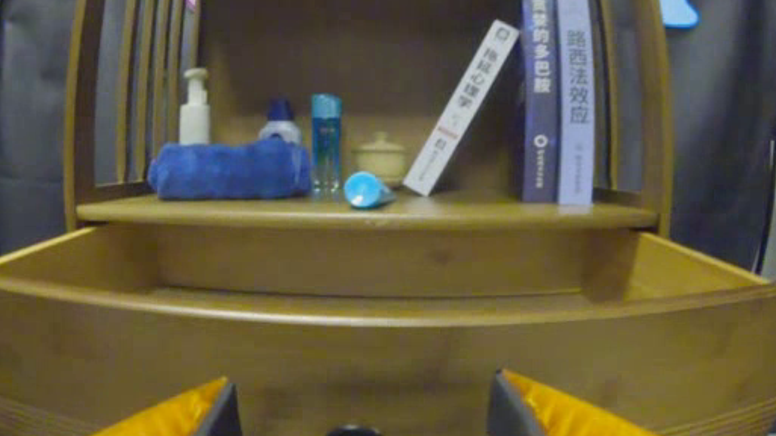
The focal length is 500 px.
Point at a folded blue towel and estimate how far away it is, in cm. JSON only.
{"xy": [230, 167], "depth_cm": 49.2}
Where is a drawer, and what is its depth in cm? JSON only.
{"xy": [368, 359], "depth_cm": 17.3}
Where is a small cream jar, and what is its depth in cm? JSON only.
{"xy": [380, 155], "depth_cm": 64.0}
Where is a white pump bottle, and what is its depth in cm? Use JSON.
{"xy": [194, 106], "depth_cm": 64.4}
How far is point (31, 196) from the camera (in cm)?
68.6
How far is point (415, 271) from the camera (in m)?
0.520
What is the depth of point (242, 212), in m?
0.407
